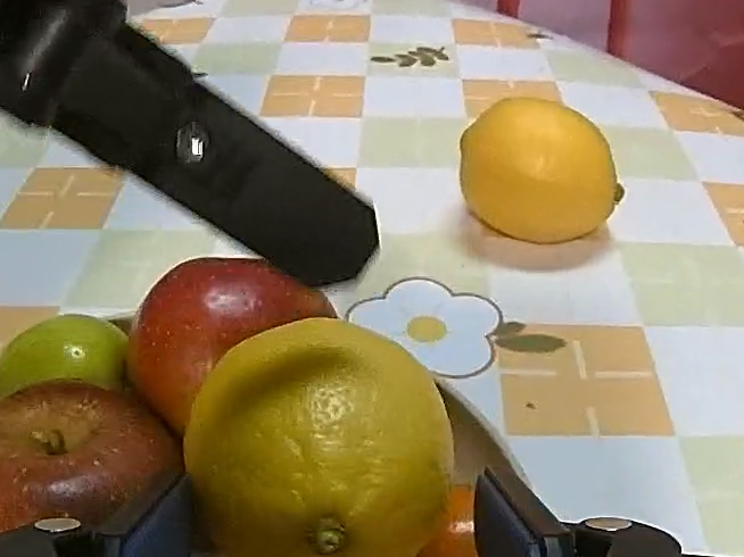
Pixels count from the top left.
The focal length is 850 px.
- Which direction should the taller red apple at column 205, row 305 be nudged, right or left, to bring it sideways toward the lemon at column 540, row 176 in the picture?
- right
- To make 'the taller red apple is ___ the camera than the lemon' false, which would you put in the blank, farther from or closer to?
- farther from
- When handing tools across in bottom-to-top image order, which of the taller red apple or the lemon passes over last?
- the lemon
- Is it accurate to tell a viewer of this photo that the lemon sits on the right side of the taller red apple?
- yes
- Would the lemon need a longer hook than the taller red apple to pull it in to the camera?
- yes
